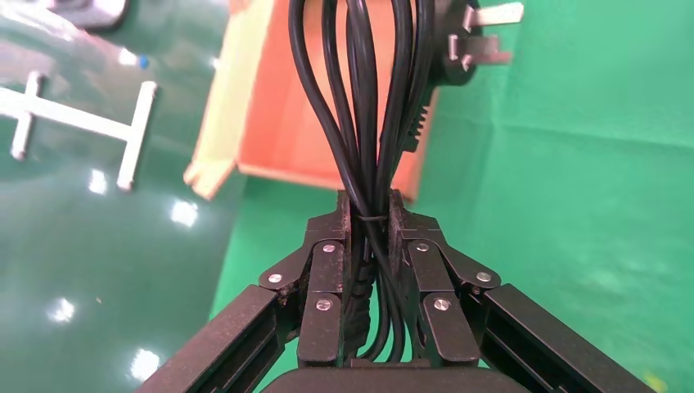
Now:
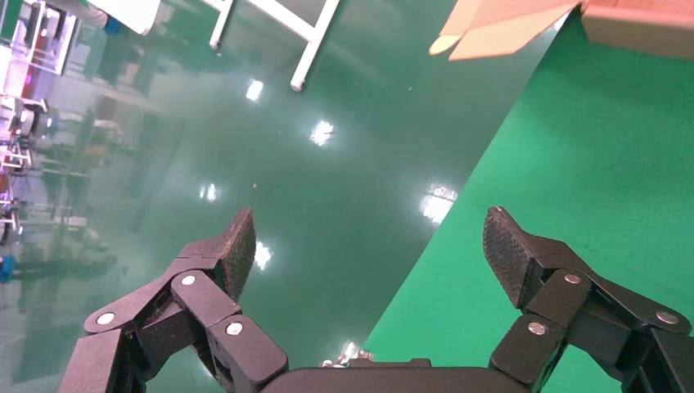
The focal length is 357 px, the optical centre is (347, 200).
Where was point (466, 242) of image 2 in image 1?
hidden
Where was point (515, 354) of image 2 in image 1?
on the gripper
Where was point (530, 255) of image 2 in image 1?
on the gripper
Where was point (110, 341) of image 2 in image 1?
on the gripper
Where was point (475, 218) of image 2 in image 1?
hidden
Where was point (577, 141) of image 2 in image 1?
[276, 253]
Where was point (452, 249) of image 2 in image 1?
hidden
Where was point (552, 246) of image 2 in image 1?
on the gripper
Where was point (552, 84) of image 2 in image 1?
[254, 211]
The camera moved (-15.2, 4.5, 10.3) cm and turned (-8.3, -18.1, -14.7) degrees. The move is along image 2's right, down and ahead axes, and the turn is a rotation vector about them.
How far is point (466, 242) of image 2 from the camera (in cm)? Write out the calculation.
Same point in image 1: hidden, so can't triangulate
Depth by eye ≈ 35.3 cm
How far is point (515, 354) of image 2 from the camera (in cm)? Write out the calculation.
Same point in image 1: it moves with the camera, so can't triangulate
Depth by eye ≈ 7.7 cm
